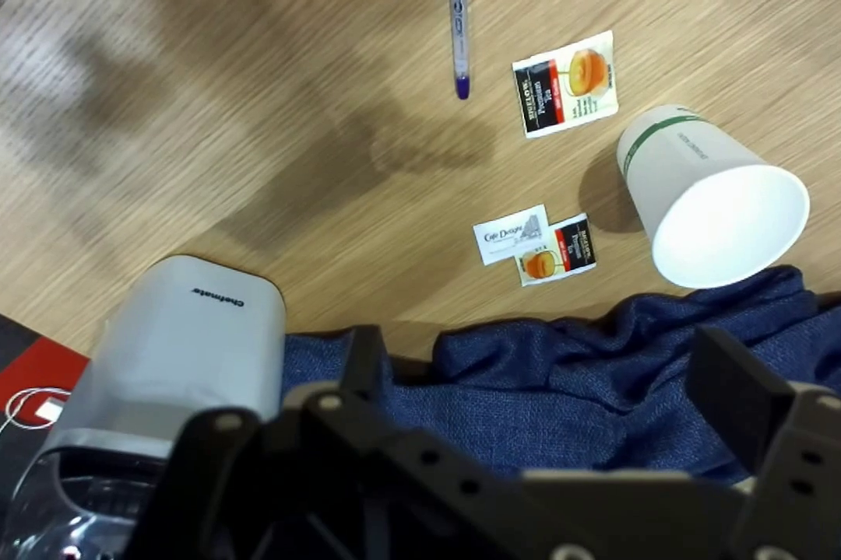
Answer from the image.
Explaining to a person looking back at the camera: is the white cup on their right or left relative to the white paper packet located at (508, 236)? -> left
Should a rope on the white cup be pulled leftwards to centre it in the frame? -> yes
